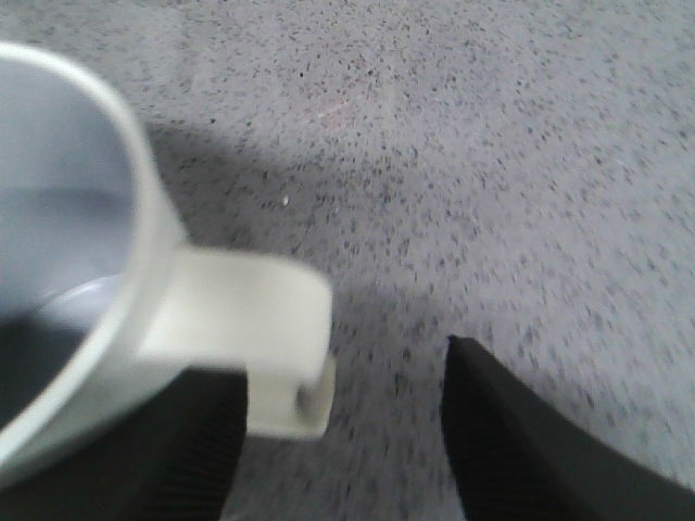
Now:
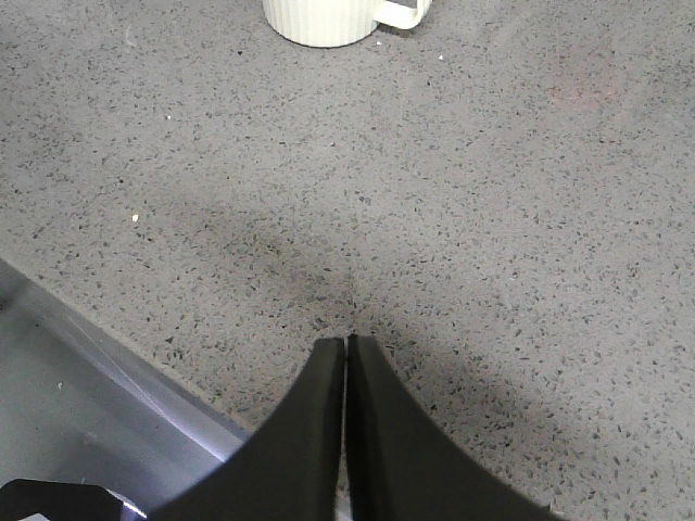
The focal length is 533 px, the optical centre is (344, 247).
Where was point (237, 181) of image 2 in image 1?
out of view
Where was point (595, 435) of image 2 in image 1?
out of view
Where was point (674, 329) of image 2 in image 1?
out of view
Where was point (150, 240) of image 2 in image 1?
out of view
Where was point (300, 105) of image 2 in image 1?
out of view
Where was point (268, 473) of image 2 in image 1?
on the gripper
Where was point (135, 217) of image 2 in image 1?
out of view
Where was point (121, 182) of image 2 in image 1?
out of view
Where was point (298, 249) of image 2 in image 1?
out of view
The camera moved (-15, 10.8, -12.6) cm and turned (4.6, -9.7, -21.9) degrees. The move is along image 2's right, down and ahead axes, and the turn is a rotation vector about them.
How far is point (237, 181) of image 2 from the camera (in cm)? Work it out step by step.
Match in image 1: out of view, so can't triangulate
Estimated depth ≈ 27.0 cm
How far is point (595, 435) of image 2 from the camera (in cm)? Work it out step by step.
Match in image 1: out of view, so can't triangulate
Estimated depth ≈ 21.0 cm
